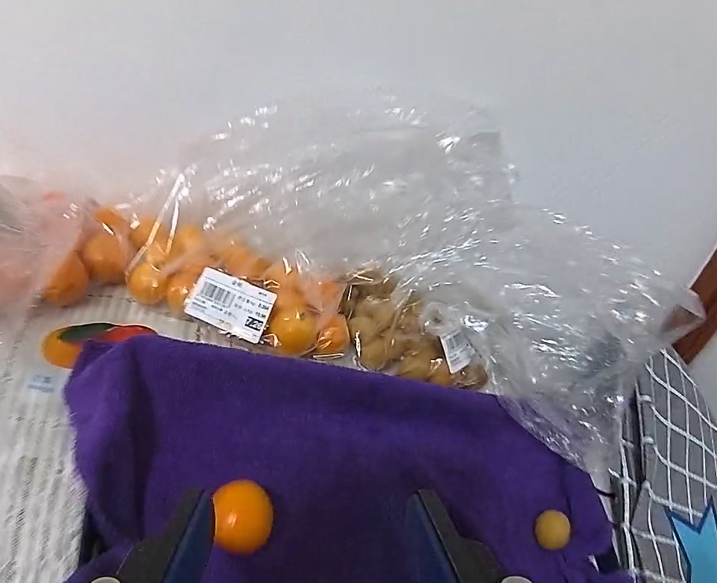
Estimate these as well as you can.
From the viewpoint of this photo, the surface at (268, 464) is 24.4 cm away.
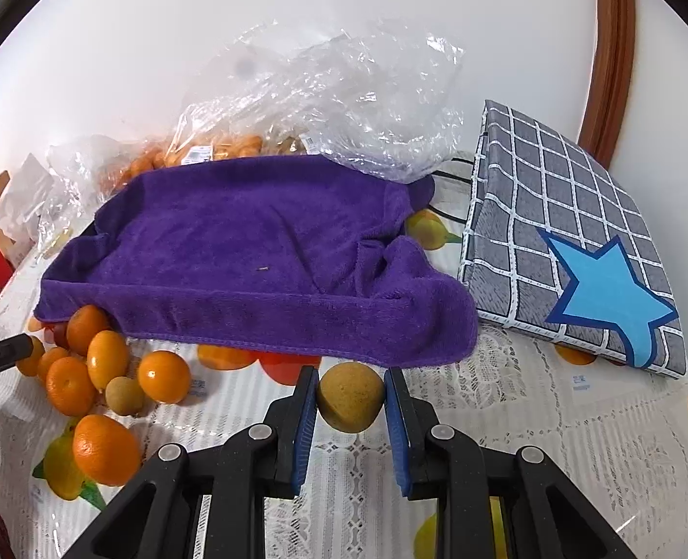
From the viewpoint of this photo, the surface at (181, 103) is 37.0 cm away.
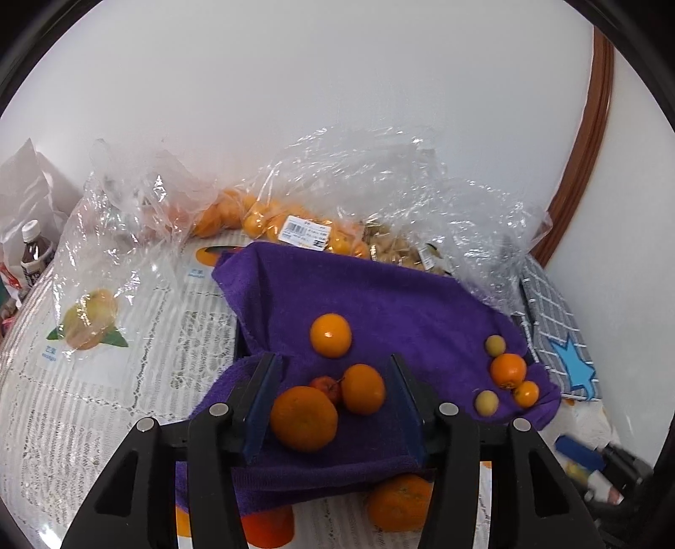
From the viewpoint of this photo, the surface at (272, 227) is 31.1 cm away.
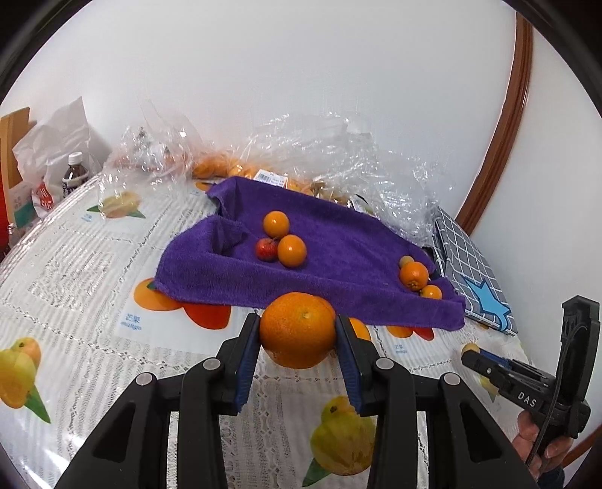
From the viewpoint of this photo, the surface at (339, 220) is 38.8 cm away.
